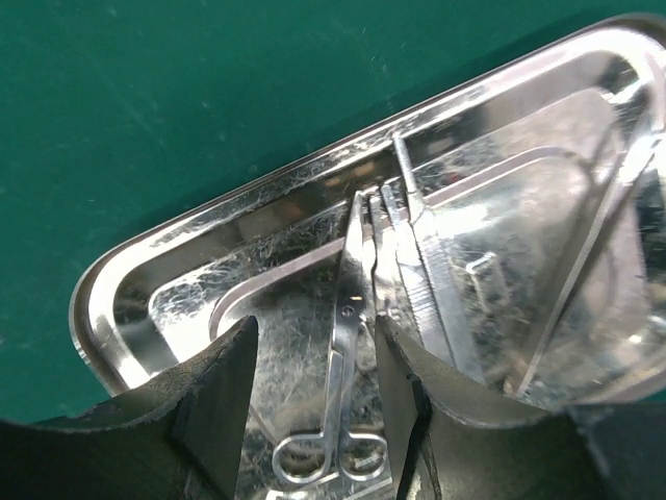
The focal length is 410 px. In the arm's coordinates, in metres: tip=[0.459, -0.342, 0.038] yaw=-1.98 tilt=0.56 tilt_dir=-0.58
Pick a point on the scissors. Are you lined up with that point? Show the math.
Scissors: at (336, 440)
Going straight down, the gripper lands at: (314, 301)
Gap right in the picture: about 0.009 m
Gap up in the picture: about -0.068 m
Picture right, in the arm's axes = (cos(yaw), sin(yaw)) = (cos(-1.98), sin(-1.98)) = (-0.398, -0.917)
Picture up, in the arm's axes = (-sin(yaw), cos(yaw)) = (0.917, -0.398)
Move = gap right * picture right + gap up * picture up = 0.009 * (-0.398, -0.917) + (-0.068) * (0.917, -0.398) = (-0.066, 0.019) m
New position = tip + move = (0.459, -0.342) + (-0.066, 0.019) = (0.393, -0.323) m
Distance to move = sqrt((-0.066)^2 + 0.019^2) = 0.069 m
Lined up (within 0.02 m)? 0.069 >= 0.02, so no
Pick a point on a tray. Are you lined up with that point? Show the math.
Tray: at (501, 146)
Going straight down, the gripper lands at: (314, 301)
Gap right in the picture: about 0.073 m
Gap up in the picture: about 0.061 m
Picture right, in the arm's axes = (cos(yaw), sin(yaw)) = (cos(-1.98), sin(-1.98)) = (-0.398, -0.917)
Picture up, in the arm's axes = (-sin(yaw), cos(yaw)) = (0.917, -0.398)
Move = gap right * picture right + gap up * picture up = 0.073 * (-0.398, -0.917) + 0.061 * (0.917, -0.398) = (0.027, -0.091) m
New position = tip + move = (0.459, -0.342) + (0.027, -0.091) = (0.486, -0.433) m
Distance to move = sqrt(0.027^2 + (-0.091)^2) = 0.095 m
Lined up (within 0.02 m)? 0.095 >= 0.02, so no
